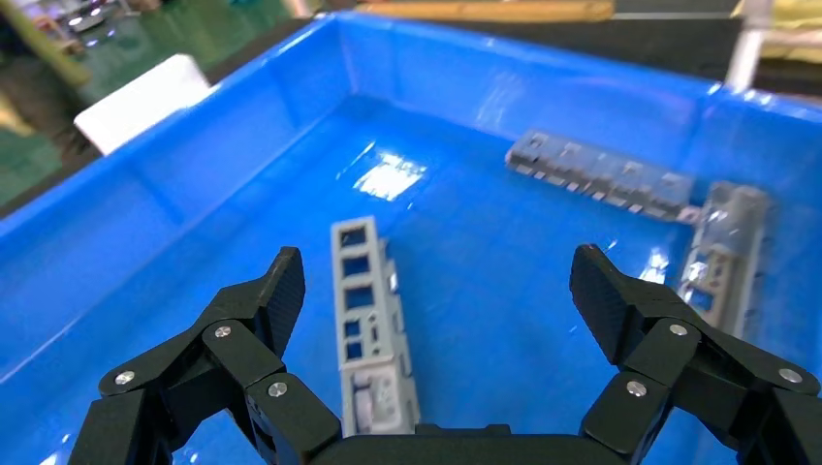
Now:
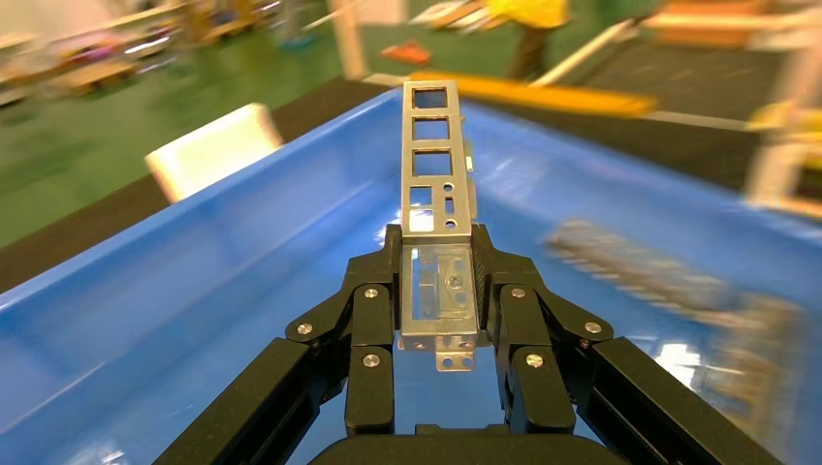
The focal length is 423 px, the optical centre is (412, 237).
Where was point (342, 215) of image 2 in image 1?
[288, 159]
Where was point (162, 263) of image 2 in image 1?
[90, 229]
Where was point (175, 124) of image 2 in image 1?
hidden
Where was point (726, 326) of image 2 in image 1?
[688, 222]
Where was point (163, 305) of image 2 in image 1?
[103, 274]
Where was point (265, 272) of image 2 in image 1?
[211, 228]
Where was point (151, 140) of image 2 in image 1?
hidden
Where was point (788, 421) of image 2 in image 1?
[749, 306]
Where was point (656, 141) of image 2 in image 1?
[618, 44]
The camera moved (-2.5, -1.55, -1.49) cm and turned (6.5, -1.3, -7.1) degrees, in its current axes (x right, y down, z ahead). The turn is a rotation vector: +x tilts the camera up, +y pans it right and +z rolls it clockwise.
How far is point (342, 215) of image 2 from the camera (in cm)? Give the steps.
In image 1: (288, 159)
Lens distortion: small
Corrected for the turn = (288, 159) rotated by (-6.5, 1.3, 7.1) degrees = (308, 194)
Shift in x = 308 - 342 = -34 px
Pixels from centre = 308 - 412 = -104 px
Depth = (focal length * move right - pixels from centre * move ahead) / shift = (423 * (-2.5) - (-104) * (-1.49)) / (-34) = (-1057.5 - 154.96) / (-34) = -1212.46 / (-34) = 35.7 cm
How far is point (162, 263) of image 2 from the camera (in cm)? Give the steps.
In image 1: (90, 229)
Lens distortion: small
Corrected for the turn = (90, 229) rotated by (-6.5, 1.3, 7.1) degrees = (106, 238)
Shift in x = 106 - 162 = -56 px
Pixels from centre = 106 - 412 = -306 px
Depth = (focal length * move right - pixels from centre * move ahead) / shift = (423 * (-2.5) - (-306) * (-1.49)) / (-56) = (-1057.5 - 455.94) / (-56) = -1513.44 / (-56) = 27.0 cm
